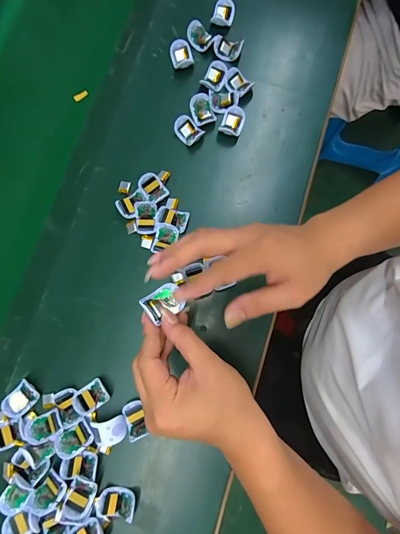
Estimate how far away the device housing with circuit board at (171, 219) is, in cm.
43.6
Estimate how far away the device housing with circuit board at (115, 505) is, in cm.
37.8
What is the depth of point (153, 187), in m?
0.439
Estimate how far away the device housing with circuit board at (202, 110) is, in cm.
46.6
